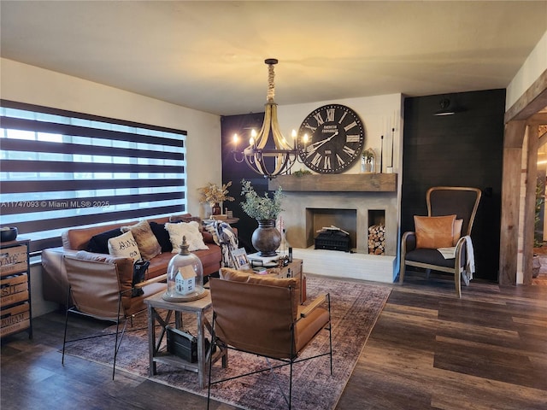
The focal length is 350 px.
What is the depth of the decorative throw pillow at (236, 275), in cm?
216.6
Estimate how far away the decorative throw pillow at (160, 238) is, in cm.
443.6
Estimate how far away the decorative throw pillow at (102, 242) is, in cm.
362.9
